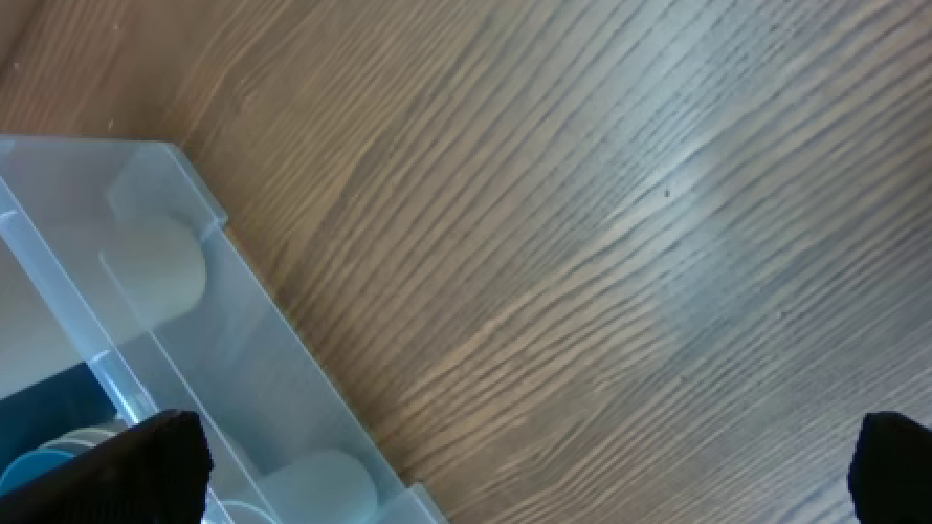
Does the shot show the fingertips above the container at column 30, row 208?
no
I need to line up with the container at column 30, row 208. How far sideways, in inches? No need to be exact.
left by 9
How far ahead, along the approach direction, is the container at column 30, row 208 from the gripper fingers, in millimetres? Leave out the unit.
212
